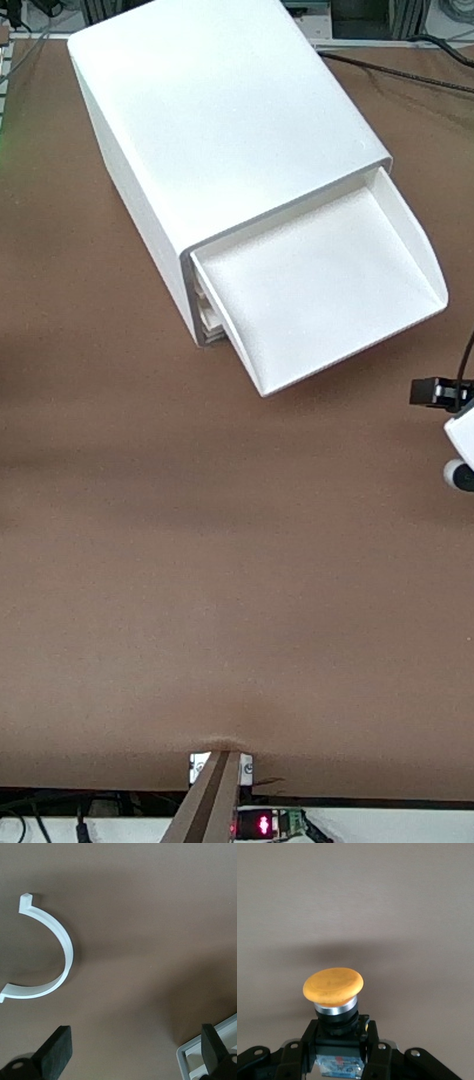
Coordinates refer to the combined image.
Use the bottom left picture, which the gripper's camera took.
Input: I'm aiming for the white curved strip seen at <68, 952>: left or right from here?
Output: In this image, the white curved strip seen at <68, 952> sits on the gripper's left.
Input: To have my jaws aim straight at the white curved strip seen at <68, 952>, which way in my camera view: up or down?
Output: In image space, the end effector points at the white curved strip seen at <68, 952> after moving up.
